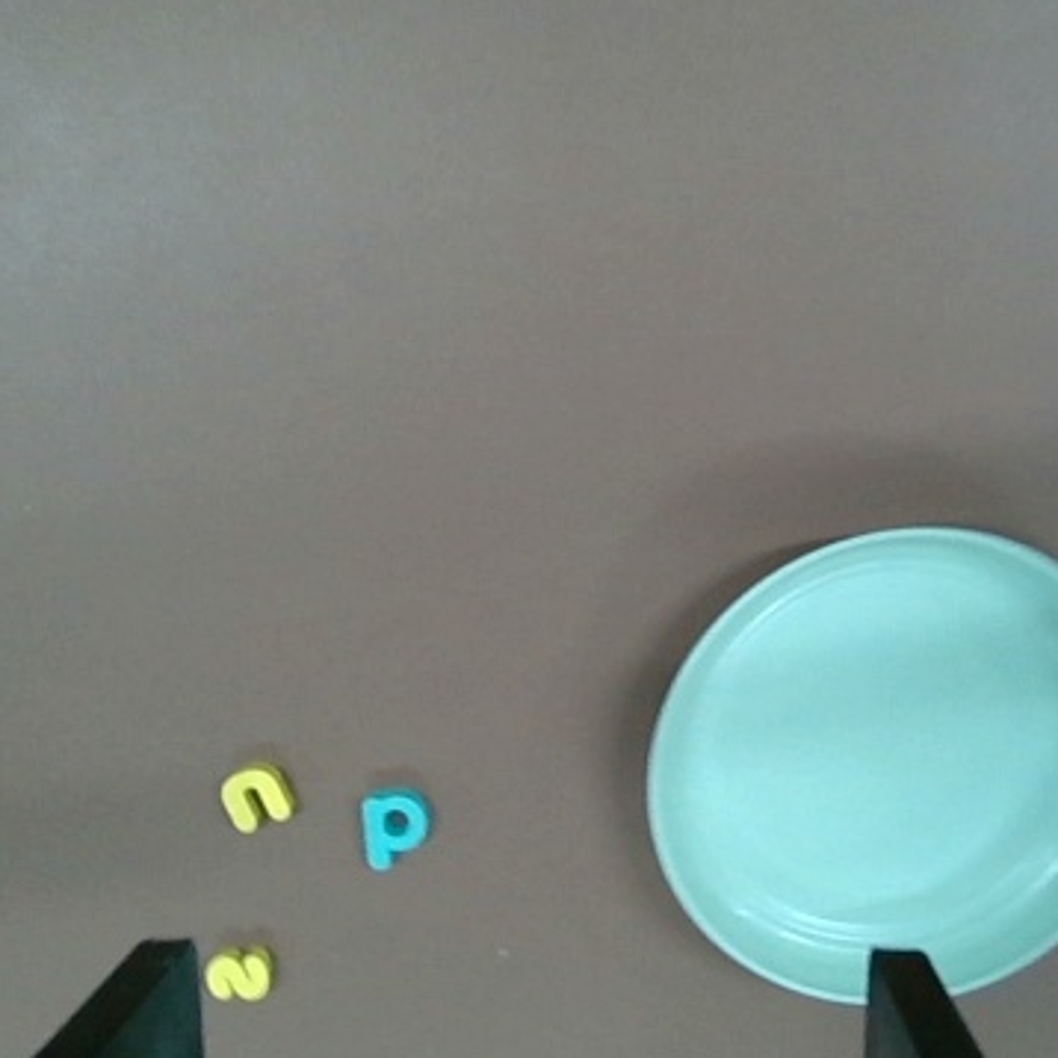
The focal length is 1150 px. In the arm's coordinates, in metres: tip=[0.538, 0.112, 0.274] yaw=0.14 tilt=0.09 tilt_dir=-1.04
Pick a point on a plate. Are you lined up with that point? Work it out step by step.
Plate: pixel (905, 763)
Spot straight below the gripper: (556, 565)
Offset right in the picture: about 0.139 m
Offset up in the picture: about -0.085 m
Picture right, in the arm's axes = (cos(yaw), sin(yaw)) = (cos(0.14), sin(0.14)) = (0.990, 0.140)
Picture up, in the arm's axes = (-sin(yaw), cos(yaw)) = (-0.140, 0.990)
Move = offset right * picture right + offset up * picture up = 0.139 * (0.990, 0.140) + (-0.085) * (-0.140, 0.990) = (0.150, -0.065) m
New position = tip + move = (0.538, 0.112) + (0.150, -0.065) = (0.688, 0.047) m
Length of the move = sqrt(0.150^2 + (-0.065)^2) = 0.163 m
Lined up (within 0.02 m)? 0.163 >= 0.02, so no
